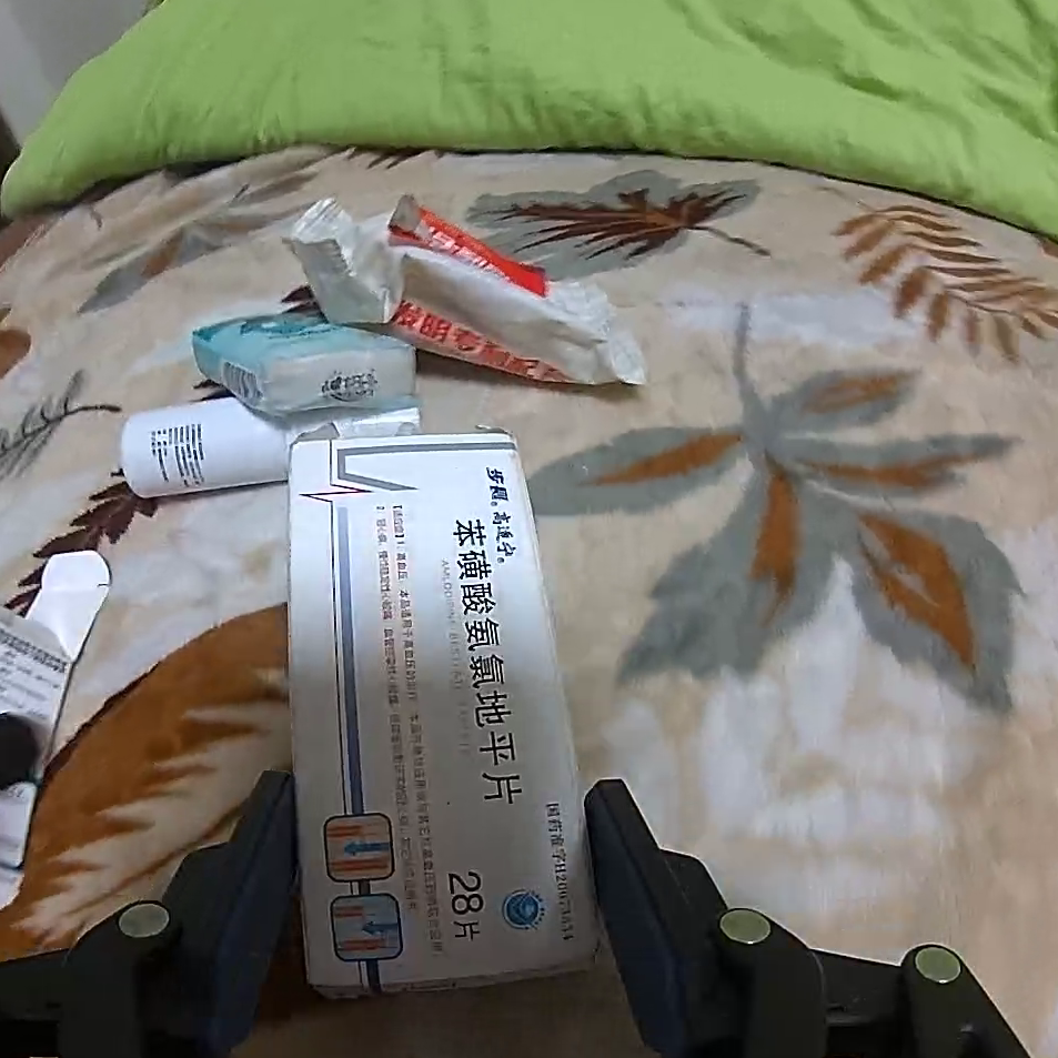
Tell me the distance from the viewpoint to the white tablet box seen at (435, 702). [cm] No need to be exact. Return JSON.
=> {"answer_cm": 12}
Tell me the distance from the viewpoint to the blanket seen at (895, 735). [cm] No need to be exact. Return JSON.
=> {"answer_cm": 13}
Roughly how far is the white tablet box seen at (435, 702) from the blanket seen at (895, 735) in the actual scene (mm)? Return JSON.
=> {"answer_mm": 107}
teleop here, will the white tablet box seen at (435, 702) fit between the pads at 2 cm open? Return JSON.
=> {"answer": false}
